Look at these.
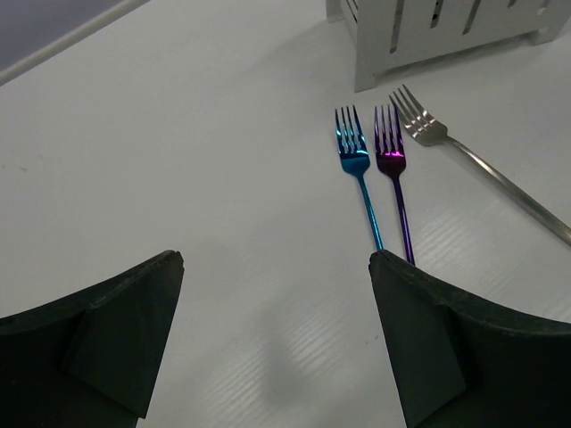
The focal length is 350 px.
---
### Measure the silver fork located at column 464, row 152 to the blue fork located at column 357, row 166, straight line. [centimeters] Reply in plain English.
A string stretched from the silver fork located at column 464, row 152 to the blue fork located at column 357, row 166 would measure 8.8 cm.

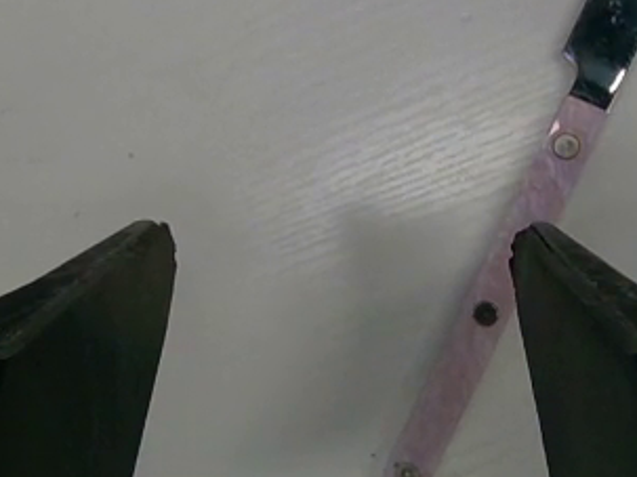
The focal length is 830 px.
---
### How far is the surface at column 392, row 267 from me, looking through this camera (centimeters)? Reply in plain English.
The distance between the lens and the surface at column 392, row 267 is 21.8 cm.

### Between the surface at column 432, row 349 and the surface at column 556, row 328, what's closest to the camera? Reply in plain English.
When the surface at column 432, row 349 and the surface at column 556, row 328 are compared by distance to the camera, the closer is the surface at column 556, row 328.

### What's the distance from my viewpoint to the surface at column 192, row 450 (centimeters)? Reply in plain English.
The z-distance from the camera to the surface at column 192, row 450 is 23.7 cm.

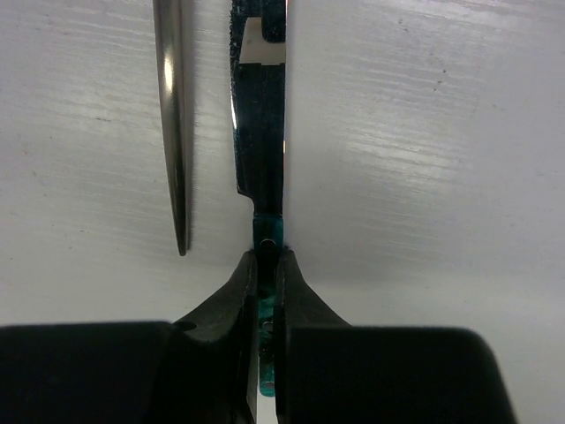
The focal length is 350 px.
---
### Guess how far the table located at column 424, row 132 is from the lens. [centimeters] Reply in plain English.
From the viewpoint of this photo, the table located at column 424, row 132 is 12.3 cm away.

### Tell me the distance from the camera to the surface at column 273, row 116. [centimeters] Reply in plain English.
From where the picture was taken, the surface at column 273, row 116 is about 11.4 cm away.

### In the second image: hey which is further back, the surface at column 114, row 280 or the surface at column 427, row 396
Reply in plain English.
Seen from the camera, of the surface at column 114, row 280 and the surface at column 427, row 396 the further one is the surface at column 427, row 396.

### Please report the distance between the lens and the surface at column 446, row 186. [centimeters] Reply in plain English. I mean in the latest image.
In camera coordinates, the surface at column 446, row 186 has a depth of 13.3 cm.

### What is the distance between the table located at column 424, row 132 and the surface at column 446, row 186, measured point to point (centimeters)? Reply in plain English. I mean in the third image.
Between the table located at column 424, row 132 and the surface at column 446, row 186, the distance is 2.5 cm.

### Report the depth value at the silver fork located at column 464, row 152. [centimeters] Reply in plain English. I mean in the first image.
From where the picture was taken, the silver fork located at column 464, row 152 is about 28.5 cm away.

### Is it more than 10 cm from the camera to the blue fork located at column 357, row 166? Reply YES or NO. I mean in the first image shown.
YES

